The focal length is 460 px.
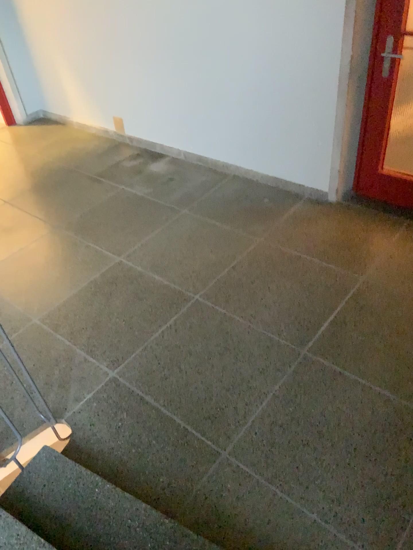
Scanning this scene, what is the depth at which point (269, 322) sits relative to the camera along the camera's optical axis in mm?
2523

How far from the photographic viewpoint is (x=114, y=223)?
3438 mm

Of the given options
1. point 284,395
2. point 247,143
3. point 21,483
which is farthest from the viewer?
point 247,143

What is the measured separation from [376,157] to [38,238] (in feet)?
8.09

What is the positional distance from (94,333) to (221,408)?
884mm

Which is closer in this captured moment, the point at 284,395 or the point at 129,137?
the point at 284,395

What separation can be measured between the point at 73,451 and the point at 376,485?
4.24 feet

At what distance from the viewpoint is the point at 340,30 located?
2646mm

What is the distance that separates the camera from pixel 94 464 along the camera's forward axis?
1998 mm

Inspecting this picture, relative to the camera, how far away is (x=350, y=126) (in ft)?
9.87

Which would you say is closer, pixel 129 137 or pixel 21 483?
pixel 21 483

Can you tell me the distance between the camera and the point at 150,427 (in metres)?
2.10

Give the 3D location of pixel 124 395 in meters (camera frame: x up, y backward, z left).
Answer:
(-0.62, -2.26, 0.40)

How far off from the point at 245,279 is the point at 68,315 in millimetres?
1082

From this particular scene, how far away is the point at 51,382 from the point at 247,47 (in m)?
2.45

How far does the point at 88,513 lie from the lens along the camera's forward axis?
1.71 metres

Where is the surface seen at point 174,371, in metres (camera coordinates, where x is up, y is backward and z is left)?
(-0.52, -2.34, 0.16)

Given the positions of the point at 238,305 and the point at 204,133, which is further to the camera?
the point at 204,133

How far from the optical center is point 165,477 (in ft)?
6.28

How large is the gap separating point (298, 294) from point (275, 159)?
1.27m

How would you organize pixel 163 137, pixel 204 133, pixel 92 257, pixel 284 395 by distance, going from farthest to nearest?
pixel 163 137 > pixel 204 133 > pixel 92 257 > pixel 284 395

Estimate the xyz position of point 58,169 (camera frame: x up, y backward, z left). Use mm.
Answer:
(916, -4219, 1357)

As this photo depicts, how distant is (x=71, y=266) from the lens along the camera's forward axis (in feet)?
10.2
